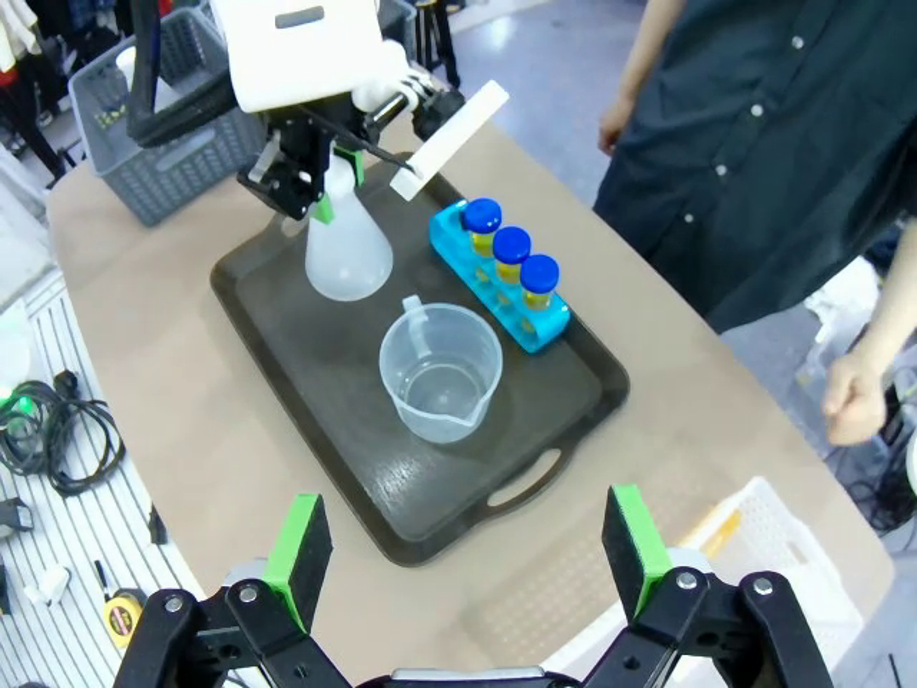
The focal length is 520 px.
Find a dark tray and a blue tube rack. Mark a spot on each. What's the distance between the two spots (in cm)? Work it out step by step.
Dark tray: at (419, 493), depth ≈ 47.2 cm
Blue tube rack: at (533, 328), depth ≈ 48.4 cm
Difference in the image plane ≈ 18.7 cm
Depth difference = 48.4 - 47.2 = 1.2 cm
Straight-line distance = √(difference in the image plane² + depth difference²) = √(18.7² + 1.2²) = 18.7 cm
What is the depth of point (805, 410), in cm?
140.2
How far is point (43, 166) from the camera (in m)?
1.649
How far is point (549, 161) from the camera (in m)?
1.805
